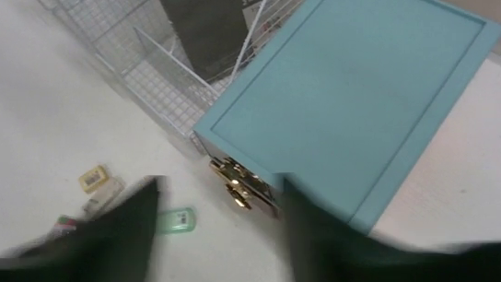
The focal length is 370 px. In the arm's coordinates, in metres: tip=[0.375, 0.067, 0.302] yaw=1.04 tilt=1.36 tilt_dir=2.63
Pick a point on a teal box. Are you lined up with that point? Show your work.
Teal box: pixel (340, 104)
Going straight down, the gripper lands at: (263, 272)
Error right in the image ≈ 0.079 m
Error up in the image ≈ 0.110 m
Image right, in the arm's axes = (cos(yaw), sin(yaw)) = (cos(1.04), sin(1.04)) = (0.506, 0.862)
Image up, in the arm's axes = (-sin(yaw), cos(yaw)) = (-0.862, 0.506)
Move = error right × image right + error up × image up = 0.079 × (0.506, 0.862) + 0.110 × (-0.862, 0.506) = (-0.055, 0.124) m
Goal = tip + move = (0.375, 0.067) + (-0.055, 0.124) = (0.320, 0.191) m
Distance to move = √((-0.055)² + 0.124²) = 0.136 m
Lined up (within 0.02 m)? 0.136 ≥ 0.02, so no
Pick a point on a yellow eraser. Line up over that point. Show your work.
Yellow eraser: pixel (97, 176)
Going straight down, the gripper lands at: (263, 272)
Error right in the image ≈ -0.206 m
Error up in the image ≈ 0.120 m
Image right, in the arm's axes = (cos(yaw), sin(yaw)) = (cos(1.04), sin(1.04)) = (0.506, 0.862)
Image up, in the arm's axes = (-sin(yaw), cos(yaw)) = (-0.862, 0.506)
Move = error right × image right + error up × image up = -0.206 × (0.506, 0.862) + 0.120 × (-0.862, 0.506) = (-0.208, -0.117) m
Goal = tip + move = (0.375, 0.067) + (-0.208, -0.117) = (0.167, -0.050) m
Distance to move = √((-0.208)² + (-0.117)²) = 0.239 m
Lined up already (within 0.02 m)? 0.239 ≥ 0.02, so no
